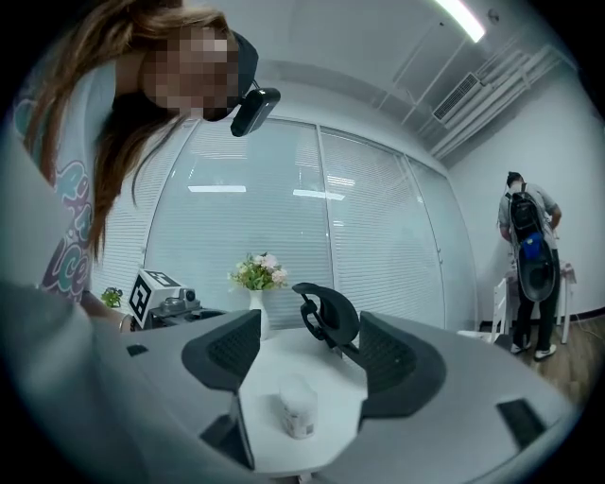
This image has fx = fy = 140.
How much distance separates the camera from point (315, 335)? 40.2 cm
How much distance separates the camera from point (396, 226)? 98.1 cm
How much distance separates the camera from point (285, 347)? 43.8 cm
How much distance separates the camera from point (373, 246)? 87.7 cm
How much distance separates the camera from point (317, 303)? 69.4 cm
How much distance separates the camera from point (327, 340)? 37.8 cm
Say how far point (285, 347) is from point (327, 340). 17.0 cm
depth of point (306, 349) 42.8 cm
